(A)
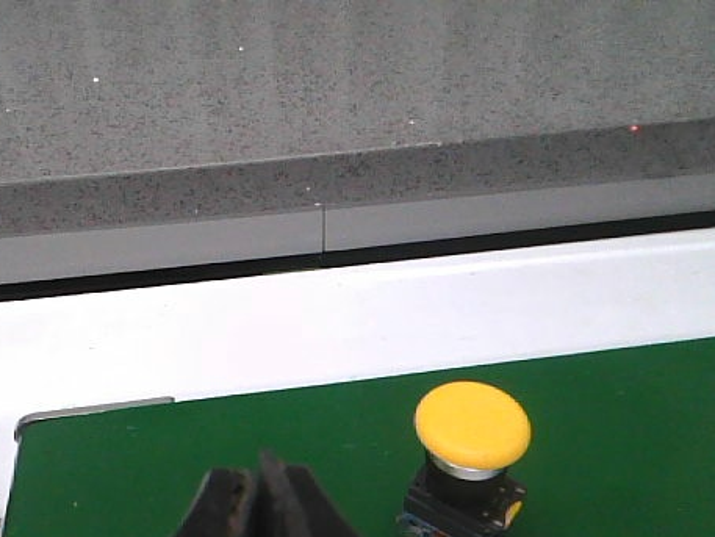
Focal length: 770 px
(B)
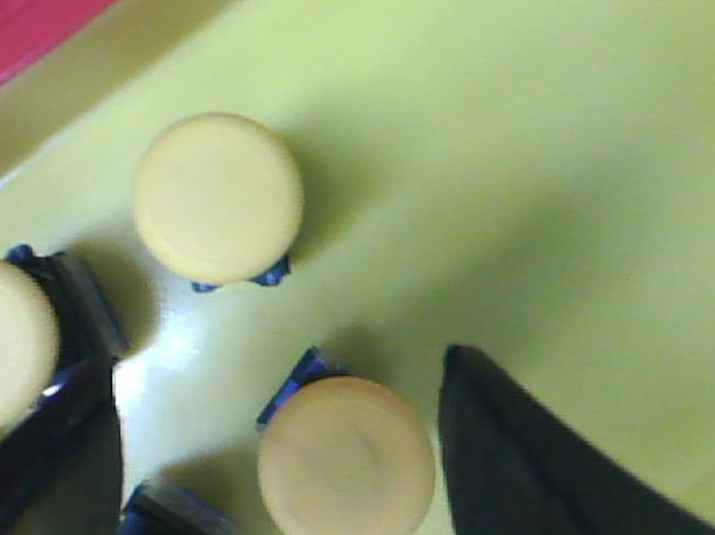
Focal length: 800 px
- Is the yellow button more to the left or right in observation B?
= left
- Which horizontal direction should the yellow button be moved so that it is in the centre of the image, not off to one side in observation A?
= left
